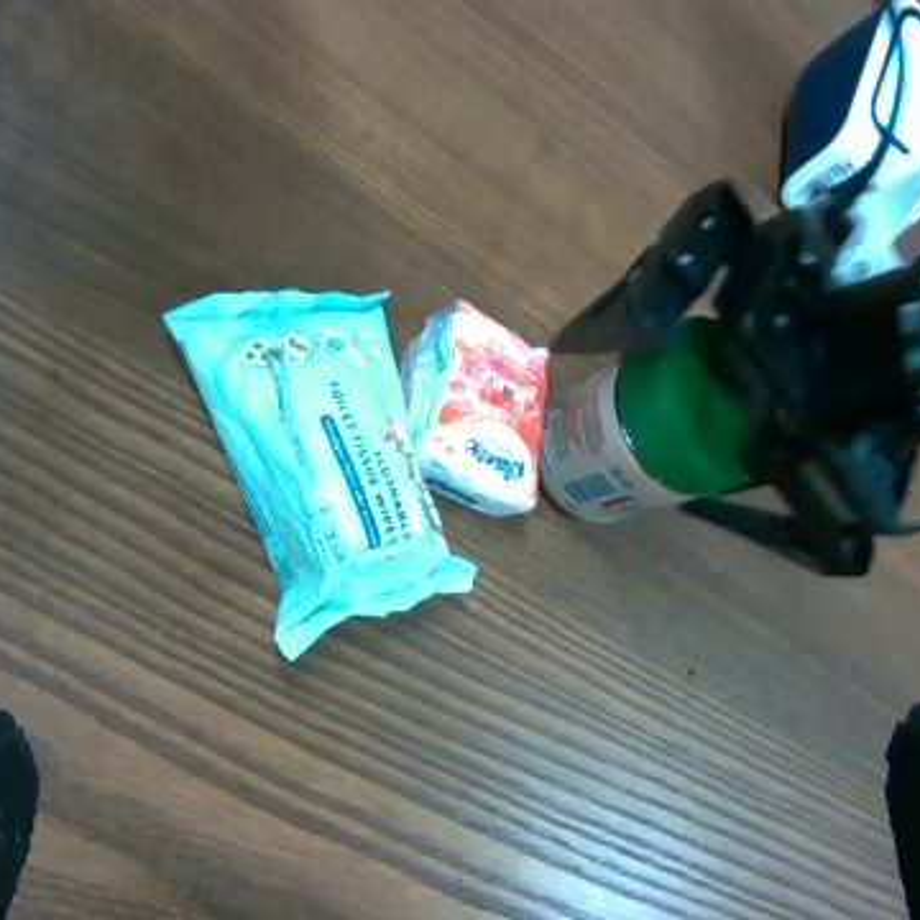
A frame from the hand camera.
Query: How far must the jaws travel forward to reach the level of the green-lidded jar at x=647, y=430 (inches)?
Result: roughly 8.1 in
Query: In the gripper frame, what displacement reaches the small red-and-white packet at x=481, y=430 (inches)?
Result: 0.3 in right; 2.2 in down; 8.5 in forward
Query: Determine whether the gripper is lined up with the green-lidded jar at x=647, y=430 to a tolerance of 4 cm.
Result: no
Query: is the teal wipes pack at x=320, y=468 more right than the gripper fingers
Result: no
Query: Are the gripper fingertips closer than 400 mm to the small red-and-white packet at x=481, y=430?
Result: yes
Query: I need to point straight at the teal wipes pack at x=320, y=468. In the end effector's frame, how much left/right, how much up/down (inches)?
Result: 1.8 in left; 2.0 in down
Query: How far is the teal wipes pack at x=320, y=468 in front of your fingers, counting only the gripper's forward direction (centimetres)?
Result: roughly 17.3 cm
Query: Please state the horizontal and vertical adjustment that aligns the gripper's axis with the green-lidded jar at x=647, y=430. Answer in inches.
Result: 2.6 in right; 2.0 in down
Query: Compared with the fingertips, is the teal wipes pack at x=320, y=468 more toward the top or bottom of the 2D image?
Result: top
